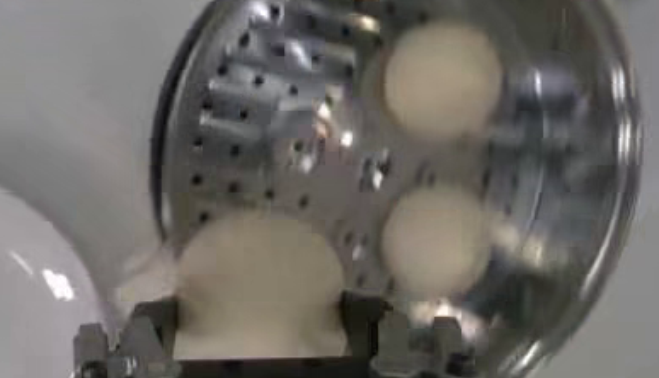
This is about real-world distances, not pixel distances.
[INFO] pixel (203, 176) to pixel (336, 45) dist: 4.9 inches
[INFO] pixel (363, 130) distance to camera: 15.2 inches
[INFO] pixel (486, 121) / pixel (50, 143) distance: 13.4 inches
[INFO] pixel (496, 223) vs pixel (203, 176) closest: Pixel (203, 176)
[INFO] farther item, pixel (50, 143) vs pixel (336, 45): Pixel (50, 143)
